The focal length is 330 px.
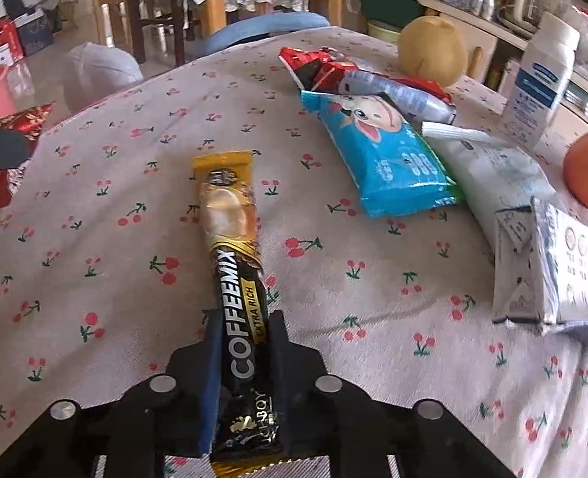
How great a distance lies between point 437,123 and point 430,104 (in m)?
0.015

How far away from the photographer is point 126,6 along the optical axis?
1162mm

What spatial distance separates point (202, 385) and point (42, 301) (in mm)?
112

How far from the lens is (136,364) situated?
0.379 feet

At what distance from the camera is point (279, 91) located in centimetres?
26.4

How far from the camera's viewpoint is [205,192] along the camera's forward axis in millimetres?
158

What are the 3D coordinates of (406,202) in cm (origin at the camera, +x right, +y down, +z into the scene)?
(6.1, -1.9, 17.1)

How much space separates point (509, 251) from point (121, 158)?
235 millimetres

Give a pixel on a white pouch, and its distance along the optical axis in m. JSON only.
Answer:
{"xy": [495, 173], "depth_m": 0.183}

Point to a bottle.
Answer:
(540, 81)

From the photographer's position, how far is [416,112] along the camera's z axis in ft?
0.716

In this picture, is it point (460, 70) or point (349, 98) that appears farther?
point (460, 70)

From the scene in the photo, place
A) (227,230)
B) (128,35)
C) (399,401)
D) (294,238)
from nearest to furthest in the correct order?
(399,401)
(227,230)
(294,238)
(128,35)

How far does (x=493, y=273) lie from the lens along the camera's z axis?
160 millimetres

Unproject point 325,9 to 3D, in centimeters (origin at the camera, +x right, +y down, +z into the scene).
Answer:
(16.7, -97.4, 116.1)

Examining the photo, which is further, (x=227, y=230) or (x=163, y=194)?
(x=163, y=194)

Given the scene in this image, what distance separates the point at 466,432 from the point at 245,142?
0.200 meters

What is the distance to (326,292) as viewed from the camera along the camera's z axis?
146mm

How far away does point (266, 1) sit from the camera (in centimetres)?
118.6

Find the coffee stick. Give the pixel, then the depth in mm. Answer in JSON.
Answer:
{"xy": [244, 312], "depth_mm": 116}

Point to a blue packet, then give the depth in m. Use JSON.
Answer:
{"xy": [383, 150], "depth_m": 0.180}
